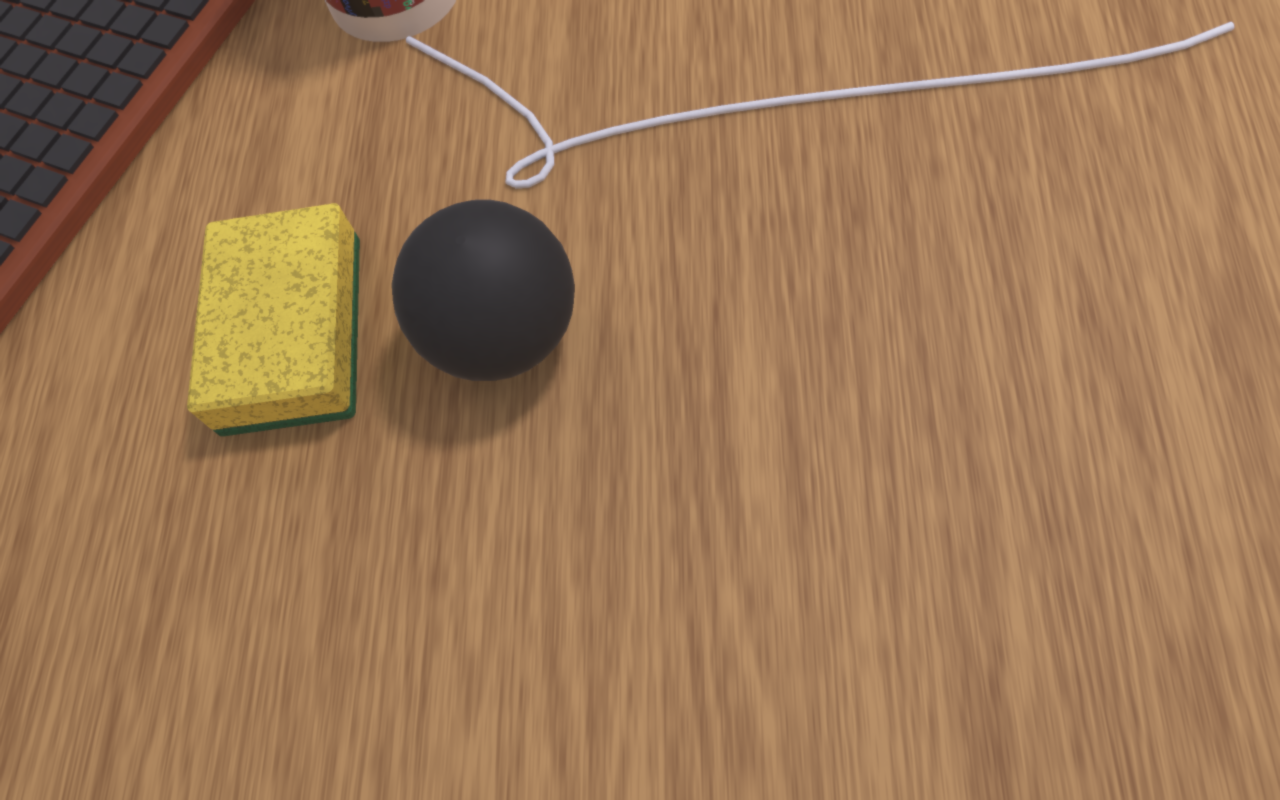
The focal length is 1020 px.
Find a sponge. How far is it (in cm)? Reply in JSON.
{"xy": [276, 322], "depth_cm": 39.1}
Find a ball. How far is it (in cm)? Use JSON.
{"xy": [483, 290], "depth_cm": 34.6}
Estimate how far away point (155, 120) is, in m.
0.472
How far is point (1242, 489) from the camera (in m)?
0.350
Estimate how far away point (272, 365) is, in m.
0.383
